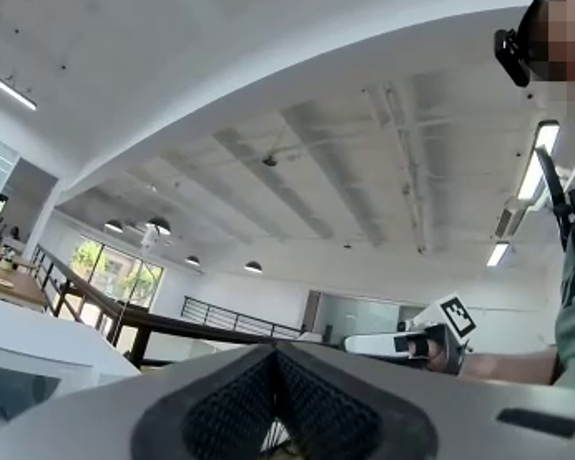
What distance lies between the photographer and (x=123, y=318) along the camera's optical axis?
97.6cm

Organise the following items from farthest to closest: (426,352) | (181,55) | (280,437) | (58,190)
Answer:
(58,190) > (181,55) > (280,437) > (426,352)

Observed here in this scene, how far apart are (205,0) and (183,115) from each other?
155.1 cm

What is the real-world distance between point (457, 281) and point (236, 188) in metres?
5.63

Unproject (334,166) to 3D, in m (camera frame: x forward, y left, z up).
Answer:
(4.049, -0.785, 1.032)

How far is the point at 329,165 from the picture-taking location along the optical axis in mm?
3972

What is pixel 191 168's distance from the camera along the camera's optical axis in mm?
4966

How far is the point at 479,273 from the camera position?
519.2 centimetres

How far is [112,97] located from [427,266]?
7.51 metres

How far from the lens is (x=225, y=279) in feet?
24.41

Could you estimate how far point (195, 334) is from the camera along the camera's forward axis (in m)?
1.33

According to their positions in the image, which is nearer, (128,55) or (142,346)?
(142,346)

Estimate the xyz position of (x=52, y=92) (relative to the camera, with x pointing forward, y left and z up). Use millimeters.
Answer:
(3091, 4225, 2494)

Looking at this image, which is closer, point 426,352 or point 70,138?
point 426,352

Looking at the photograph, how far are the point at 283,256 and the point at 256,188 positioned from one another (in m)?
2.77

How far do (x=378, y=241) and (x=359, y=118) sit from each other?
399.7 centimetres

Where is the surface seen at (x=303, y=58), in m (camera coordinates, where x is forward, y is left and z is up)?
(0.938, -0.077, 0.721)

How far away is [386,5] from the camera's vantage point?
32.55 inches

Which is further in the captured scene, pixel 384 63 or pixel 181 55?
pixel 181 55

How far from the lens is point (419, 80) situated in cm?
213.1

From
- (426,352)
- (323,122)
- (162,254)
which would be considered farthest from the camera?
(162,254)

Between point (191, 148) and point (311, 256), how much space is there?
14.532 ft

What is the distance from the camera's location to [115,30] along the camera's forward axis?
214.9cm
